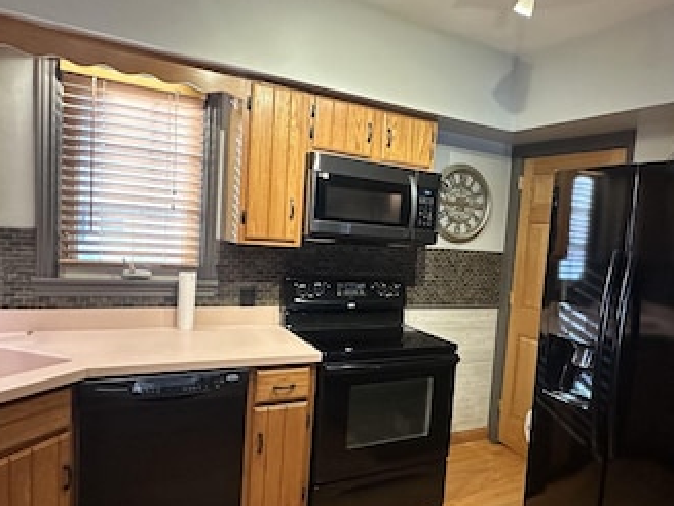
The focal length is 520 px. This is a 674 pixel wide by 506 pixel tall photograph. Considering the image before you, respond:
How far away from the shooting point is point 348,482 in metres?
2.47

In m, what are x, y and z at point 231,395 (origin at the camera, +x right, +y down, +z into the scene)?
(-0.42, 0.60, 2.23)

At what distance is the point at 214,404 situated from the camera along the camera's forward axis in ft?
7.24

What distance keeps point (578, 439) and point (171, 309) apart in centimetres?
195

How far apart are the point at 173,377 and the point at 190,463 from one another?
0.38m

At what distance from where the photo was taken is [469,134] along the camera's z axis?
3.37m

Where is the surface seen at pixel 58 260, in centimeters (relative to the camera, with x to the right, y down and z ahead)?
(-118, 5, 251)

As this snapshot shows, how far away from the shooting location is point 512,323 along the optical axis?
3476 millimetres

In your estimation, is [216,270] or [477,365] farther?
[477,365]

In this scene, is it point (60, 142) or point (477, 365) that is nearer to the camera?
point (60, 142)

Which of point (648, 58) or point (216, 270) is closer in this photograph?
point (648, 58)

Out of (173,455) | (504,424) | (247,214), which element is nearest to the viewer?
(173,455)

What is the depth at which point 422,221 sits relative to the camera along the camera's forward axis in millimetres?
2836

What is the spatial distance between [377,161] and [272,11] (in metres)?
0.83

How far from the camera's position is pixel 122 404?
207 cm

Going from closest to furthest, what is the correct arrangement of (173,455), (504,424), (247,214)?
(173,455) < (247,214) < (504,424)

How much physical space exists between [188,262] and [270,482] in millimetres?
1141

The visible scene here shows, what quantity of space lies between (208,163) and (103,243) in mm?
612

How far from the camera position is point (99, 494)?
208cm

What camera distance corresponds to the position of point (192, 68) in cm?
249

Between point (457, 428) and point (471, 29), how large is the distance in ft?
8.36

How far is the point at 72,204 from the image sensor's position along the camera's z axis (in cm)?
254

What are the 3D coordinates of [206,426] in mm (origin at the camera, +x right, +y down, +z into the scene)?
(-510, 718, 2202)
